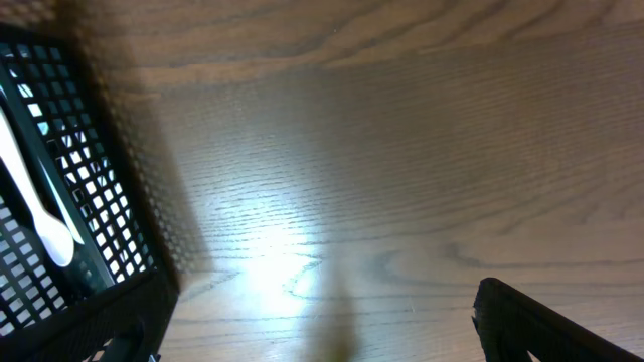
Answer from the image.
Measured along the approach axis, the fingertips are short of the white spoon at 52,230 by 17.9 cm.
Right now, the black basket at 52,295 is 33.7 cm from the gripper tips.
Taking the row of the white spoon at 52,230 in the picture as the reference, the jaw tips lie below it.
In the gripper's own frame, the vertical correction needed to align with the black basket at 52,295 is 15.6 cm down.
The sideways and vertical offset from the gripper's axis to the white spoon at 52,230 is 24.8 cm left and 9.6 cm down.
